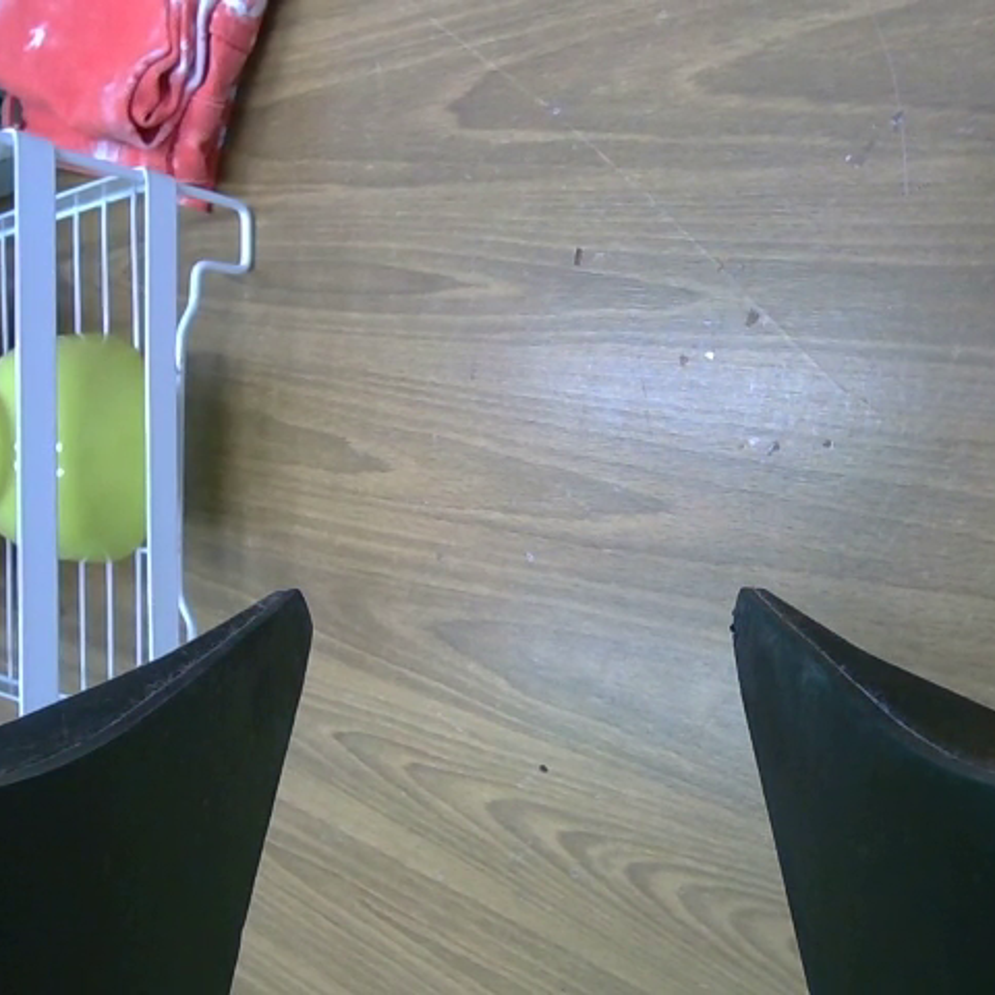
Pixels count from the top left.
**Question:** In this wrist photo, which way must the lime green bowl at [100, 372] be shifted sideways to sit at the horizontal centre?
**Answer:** right

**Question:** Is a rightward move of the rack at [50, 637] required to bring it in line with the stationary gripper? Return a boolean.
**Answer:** true

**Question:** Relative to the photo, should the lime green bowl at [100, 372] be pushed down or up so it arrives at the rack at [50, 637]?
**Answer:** down

